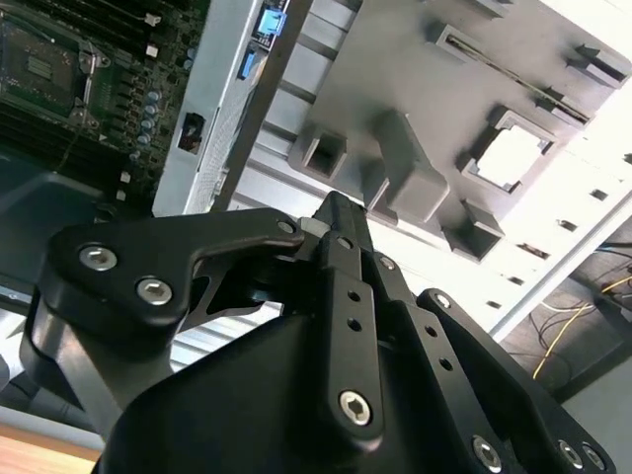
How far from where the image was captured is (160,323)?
0.067 metres

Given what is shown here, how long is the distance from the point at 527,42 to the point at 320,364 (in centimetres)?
33.6

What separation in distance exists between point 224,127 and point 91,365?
0.185m

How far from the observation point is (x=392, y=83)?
32.4cm

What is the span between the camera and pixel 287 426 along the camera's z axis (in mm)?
63

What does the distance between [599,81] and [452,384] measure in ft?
1.105

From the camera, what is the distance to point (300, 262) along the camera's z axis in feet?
0.358

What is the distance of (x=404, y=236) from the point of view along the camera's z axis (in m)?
0.410

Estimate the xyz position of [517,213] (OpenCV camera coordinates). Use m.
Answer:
(0.204, -0.021, 0.390)

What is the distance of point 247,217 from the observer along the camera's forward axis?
107 millimetres

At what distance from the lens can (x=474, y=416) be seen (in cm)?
7.2

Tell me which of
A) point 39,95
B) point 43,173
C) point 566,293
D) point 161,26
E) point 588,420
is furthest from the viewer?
point 588,420

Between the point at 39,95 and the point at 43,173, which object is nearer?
the point at 39,95

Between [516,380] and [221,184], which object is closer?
[516,380]

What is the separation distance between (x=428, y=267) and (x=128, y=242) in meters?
0.387

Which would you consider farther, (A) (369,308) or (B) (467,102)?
(B) (467,102)

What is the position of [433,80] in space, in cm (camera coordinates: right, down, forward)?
(9.8, -12.8, 32.1)

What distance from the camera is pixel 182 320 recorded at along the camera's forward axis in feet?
0.233

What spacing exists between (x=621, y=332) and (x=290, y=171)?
1476 mm

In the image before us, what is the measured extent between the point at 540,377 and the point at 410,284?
170.9cm

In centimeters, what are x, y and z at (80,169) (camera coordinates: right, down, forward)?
(-21.8, -6.1, 36.2)

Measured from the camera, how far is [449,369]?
3.30 inches

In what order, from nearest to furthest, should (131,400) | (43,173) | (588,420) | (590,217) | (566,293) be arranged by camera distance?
(131,400)
(43,173)
(590,217)
(566,293)
(588,420)
